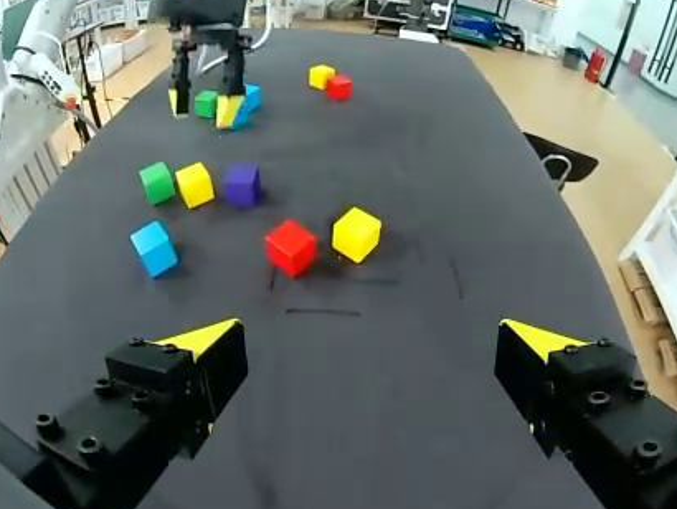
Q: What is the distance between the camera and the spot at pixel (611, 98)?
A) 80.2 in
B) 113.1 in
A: B
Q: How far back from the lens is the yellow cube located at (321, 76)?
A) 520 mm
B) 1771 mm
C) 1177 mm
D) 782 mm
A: A
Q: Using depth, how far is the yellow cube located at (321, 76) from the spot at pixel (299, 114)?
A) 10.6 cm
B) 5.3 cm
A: A
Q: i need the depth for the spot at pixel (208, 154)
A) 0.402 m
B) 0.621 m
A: A
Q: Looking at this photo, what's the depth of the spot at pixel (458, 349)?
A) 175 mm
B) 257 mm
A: B
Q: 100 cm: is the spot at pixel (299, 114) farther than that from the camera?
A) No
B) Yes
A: A
